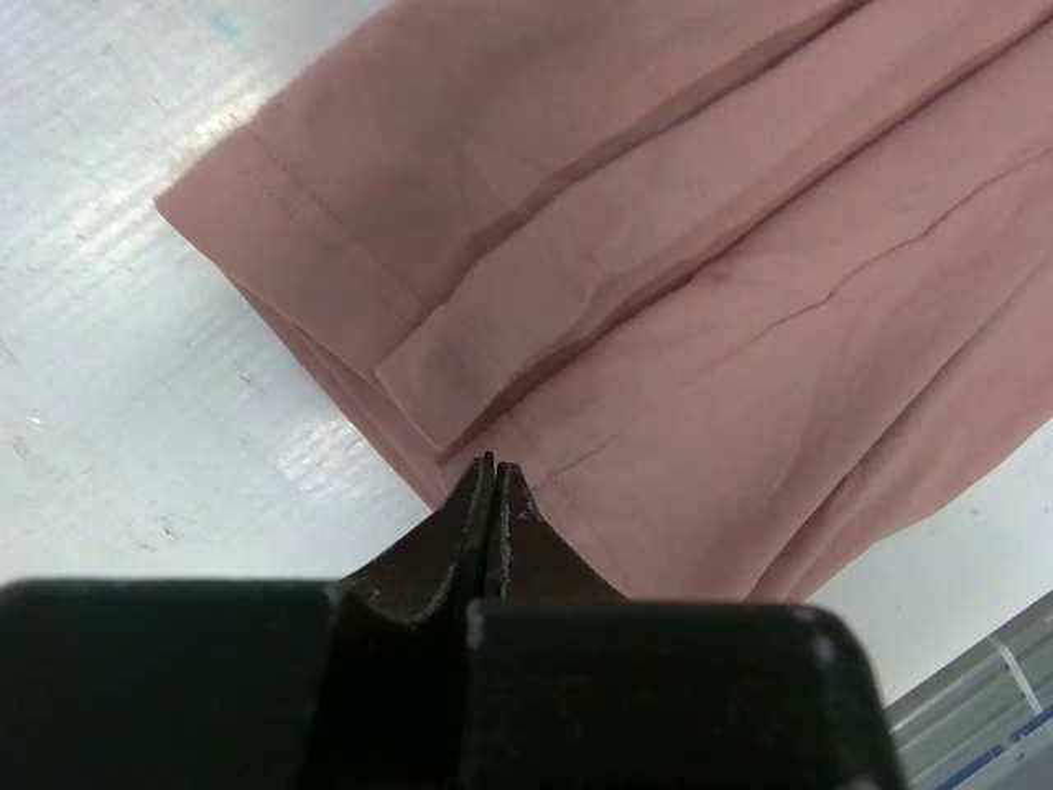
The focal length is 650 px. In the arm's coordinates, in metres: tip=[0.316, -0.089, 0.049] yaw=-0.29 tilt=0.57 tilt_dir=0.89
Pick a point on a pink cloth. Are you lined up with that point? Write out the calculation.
Pink cloth: pixel (700, 259)
Going straight down, the gripper lands at: (477, 425)
Offset right in the image ≈ 0.063 m
Offset up in the image ≈ 0.043 m
Image right, in the arm's axes = (cos(yaw), sin(yaw)) = (cos(-0.29), sin(-0.29)) = (0.958, -0.286)
Image up, in the arm's axes = (-sin(yaw), cos(yaw)) = (0.286, 0.958)
Move = offset right × image right + offset up × image up = 0.063 × (0.958, -0.286) + 0.043 × (0.286, 0.958) = (0.073, 0.023) m
Target = tip + move = (0.316, -0.089) + (0.073, 0.023) = (0.389, -0.066) m
Length of the move = √(0.073² + 0.023²) = 0.077 m
Lined up (within 0.02 m)? 0.077 ≥ 0.02, so no
